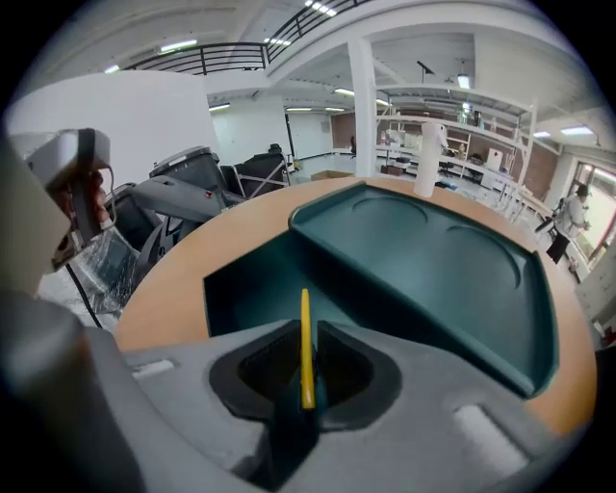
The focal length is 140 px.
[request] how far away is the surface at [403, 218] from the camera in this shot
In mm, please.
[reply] 137 millimetres
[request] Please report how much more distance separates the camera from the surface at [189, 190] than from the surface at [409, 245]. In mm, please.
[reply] 412 millimetres
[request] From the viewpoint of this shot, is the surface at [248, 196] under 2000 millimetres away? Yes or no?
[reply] yes
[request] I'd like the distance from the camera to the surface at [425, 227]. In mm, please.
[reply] 121 millimetres
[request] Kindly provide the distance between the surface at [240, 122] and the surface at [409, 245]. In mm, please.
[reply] 4942 millimetres
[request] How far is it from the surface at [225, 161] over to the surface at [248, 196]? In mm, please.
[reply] 3386 millimetres
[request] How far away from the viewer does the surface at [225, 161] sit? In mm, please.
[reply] 3343 millimetres
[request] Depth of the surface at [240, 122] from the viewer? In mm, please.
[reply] 3076 millimetres
